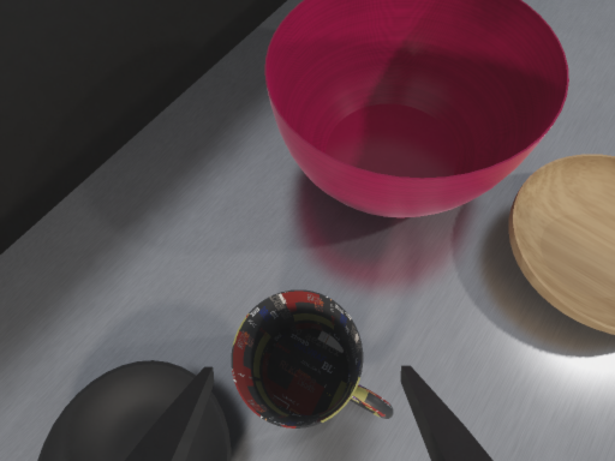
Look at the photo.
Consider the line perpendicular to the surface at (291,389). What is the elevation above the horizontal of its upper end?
~90°
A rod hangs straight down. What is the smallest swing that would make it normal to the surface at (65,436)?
~57°
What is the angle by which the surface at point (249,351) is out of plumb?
~2°
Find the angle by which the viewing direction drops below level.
~64°
